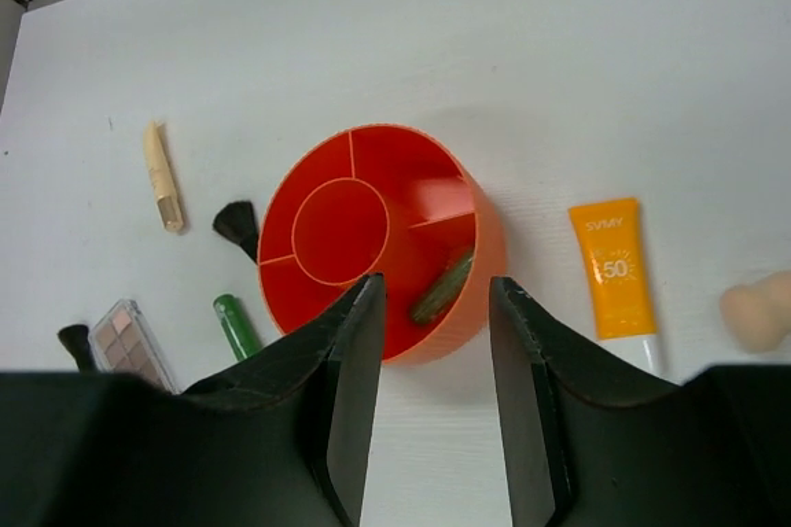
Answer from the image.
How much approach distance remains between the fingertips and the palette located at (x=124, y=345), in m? About 0.142 m, forward only.
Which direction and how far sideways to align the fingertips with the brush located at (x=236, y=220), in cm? Approximately 17.1 cm to the left.
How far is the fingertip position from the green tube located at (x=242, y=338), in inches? Something like 13.0 in.
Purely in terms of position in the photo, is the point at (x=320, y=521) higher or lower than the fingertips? In the photo, the point at (x=320, y=521) appears lower than the fingertips.
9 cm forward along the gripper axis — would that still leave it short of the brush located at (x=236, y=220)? yep
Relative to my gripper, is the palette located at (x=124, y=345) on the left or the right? Left, I think.
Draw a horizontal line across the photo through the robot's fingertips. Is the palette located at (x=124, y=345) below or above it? The palette located at (x=124, y=345) appears below the robot's fingertips in the photo.
